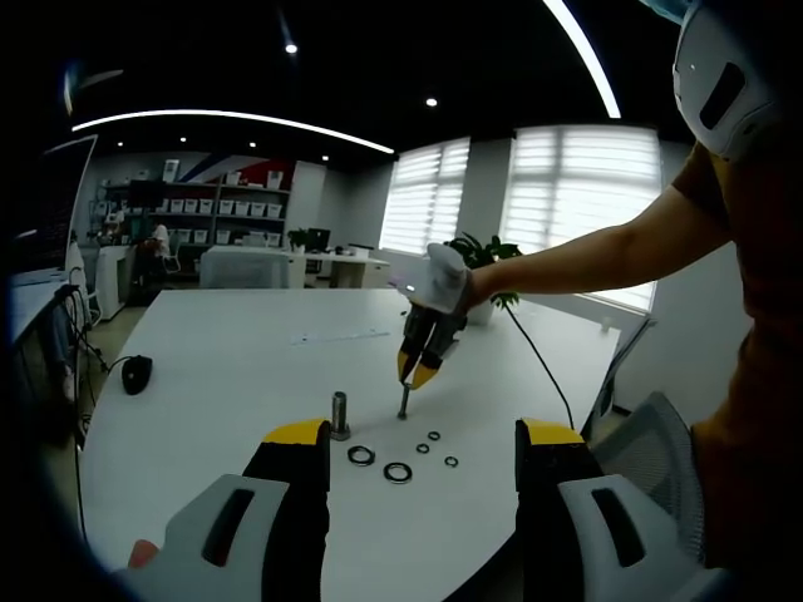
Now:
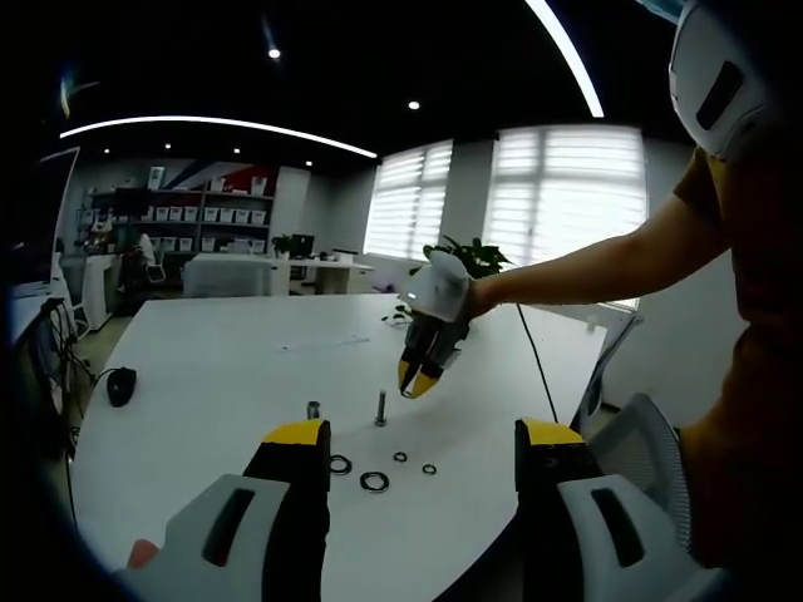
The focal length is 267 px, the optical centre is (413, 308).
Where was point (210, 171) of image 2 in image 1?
[225, 164]
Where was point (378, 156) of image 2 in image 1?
[395, 152]
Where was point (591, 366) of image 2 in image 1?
[606, 367]
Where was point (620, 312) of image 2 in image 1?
[634, 315]
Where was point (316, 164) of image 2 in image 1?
[333, 159]
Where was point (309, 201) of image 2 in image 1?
[325, 195]
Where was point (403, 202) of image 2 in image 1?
[420, 198]
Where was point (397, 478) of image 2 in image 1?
[419, 469]
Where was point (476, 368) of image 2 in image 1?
[494, 364]
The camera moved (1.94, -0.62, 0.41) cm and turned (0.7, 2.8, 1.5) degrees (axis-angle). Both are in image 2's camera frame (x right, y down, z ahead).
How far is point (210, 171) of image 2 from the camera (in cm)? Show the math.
Same point in image 1: (225, 164)
Lens distortion: too large to triangulate
Depth by eye ≈ 337.1 cm
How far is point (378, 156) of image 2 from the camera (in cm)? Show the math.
Same point in image 1: (395, 152)
Lens distortion: too large to triangulate
Depth by eye ≈ 429.7 cm
